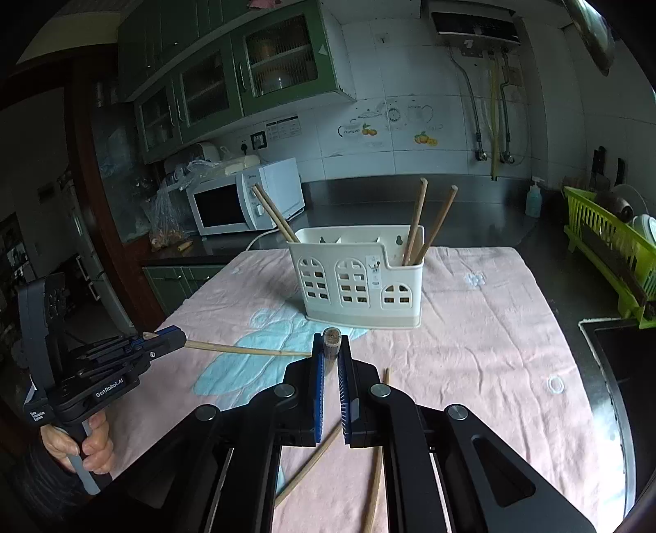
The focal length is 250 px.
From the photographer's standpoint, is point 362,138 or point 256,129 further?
point 256,129

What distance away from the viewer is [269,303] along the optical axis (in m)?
0.497

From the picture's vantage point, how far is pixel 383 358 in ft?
1.075

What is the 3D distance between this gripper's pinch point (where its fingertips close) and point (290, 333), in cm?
29.4

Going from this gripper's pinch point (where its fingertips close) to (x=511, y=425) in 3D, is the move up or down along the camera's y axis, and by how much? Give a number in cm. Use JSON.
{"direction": "down", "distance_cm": 12.9}

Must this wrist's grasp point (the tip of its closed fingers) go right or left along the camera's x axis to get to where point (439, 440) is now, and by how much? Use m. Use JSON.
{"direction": "right", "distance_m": 0.034}

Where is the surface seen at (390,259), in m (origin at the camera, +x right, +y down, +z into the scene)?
(0.096, -0.030, 0.377)

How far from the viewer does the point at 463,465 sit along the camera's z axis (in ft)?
0.147

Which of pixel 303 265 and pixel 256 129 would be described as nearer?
pixel 303 265

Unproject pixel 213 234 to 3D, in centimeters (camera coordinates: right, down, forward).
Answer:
(-51.6, -20.3, 105.8)

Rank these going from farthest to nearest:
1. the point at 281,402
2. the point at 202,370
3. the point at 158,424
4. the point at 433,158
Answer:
the point at 433,158 > the point at 202,370 > the point at 158,424 > the point at 281,402

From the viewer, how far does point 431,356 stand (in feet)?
1.018

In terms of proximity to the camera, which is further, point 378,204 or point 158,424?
point 378,204

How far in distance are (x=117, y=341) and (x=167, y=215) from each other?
1.155 m

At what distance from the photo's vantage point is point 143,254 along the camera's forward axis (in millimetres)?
1109

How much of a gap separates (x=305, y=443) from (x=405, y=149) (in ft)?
3.701

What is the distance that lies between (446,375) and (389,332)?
0.376ft

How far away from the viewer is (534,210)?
2.329 feet

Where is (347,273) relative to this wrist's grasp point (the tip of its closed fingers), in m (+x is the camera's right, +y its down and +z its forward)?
(0.027, -0.044, 0.221)

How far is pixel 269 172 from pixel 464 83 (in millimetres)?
905

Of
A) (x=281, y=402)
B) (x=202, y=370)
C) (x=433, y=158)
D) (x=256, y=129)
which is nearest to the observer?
(x=281, y=402)

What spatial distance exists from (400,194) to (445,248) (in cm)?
56.9

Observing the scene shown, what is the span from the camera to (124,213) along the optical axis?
1050 millimetres

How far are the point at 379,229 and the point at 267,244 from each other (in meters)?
0.531

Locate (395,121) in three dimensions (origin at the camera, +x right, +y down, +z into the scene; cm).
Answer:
(29.0, -66.9, 89.7)

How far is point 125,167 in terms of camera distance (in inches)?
38.54

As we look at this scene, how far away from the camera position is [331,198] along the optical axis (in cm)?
115.5
